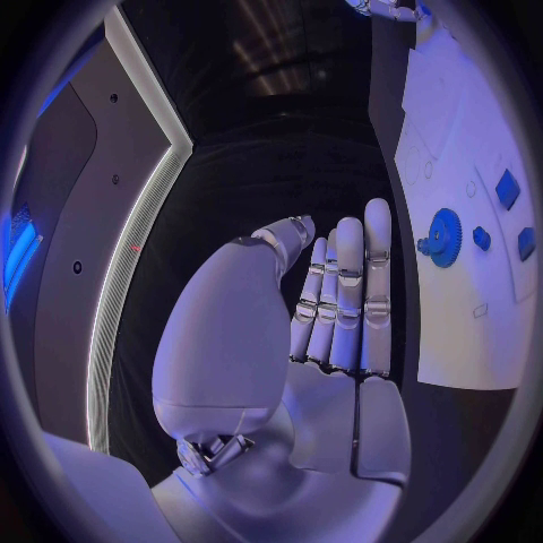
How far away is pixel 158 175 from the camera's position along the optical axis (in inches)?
51.69
